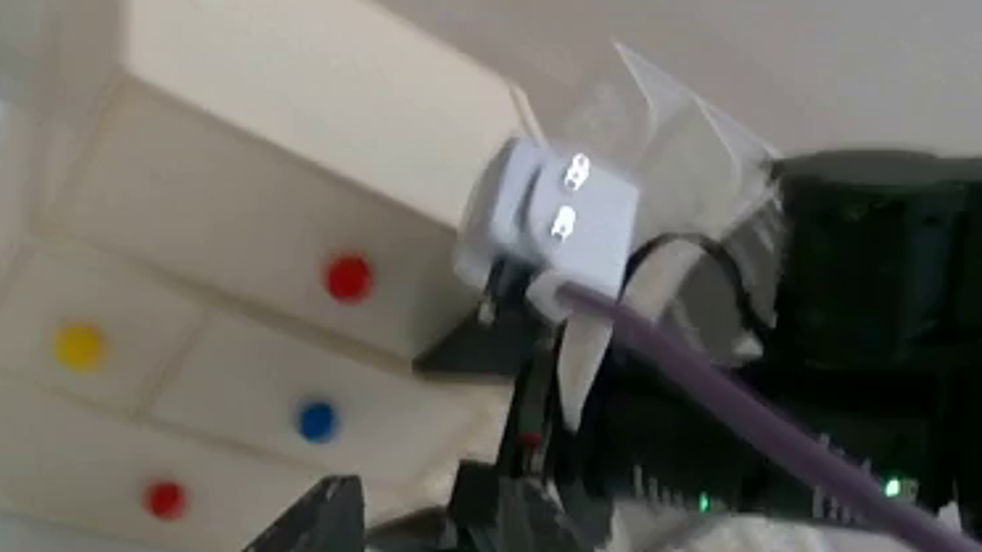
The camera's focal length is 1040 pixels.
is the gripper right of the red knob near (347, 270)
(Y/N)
Y.
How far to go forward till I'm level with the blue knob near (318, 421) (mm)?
202 mm.
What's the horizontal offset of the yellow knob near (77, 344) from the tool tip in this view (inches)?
Left: 5.7 in.
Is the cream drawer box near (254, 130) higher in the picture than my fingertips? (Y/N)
Y.
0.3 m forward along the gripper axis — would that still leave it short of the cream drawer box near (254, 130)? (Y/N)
N.
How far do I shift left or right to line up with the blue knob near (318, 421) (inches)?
Left: 2.4 in.
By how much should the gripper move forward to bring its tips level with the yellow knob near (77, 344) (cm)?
18.7 cm.
